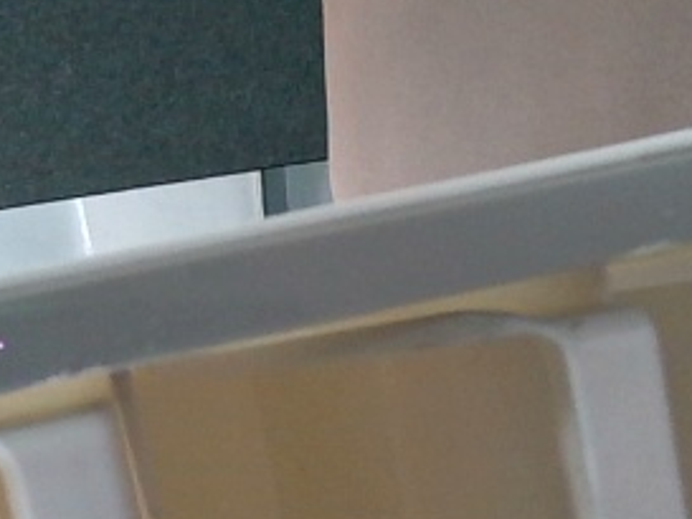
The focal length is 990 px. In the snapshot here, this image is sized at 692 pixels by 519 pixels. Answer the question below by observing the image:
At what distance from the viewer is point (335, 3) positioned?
1.755ft

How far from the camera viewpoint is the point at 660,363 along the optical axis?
12.3 cm

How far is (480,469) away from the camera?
0.151 metres

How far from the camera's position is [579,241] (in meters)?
0.113

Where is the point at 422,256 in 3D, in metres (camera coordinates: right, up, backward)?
(0.008, 0.000, -0.108)

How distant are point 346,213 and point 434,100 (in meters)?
0.320

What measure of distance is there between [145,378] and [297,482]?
84 mm

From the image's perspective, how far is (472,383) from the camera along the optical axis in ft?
0.478

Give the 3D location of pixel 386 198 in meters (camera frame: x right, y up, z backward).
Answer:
(0.004, 0.006, -0.109)

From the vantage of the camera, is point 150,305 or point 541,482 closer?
point 150,305

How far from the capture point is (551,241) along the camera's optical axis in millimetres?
112

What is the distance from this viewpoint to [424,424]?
16.5cm

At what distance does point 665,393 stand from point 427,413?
48mm

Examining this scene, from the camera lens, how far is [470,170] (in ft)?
1.287

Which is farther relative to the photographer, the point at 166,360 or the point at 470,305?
the point at 470,305

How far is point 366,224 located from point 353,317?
0.033ft

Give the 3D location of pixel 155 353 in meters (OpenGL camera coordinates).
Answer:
(-0.020, -0.010, -0.100)

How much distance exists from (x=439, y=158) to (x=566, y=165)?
30.7 centimetres

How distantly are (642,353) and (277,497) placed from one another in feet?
0.275

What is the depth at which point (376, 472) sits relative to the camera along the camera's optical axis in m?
0.181
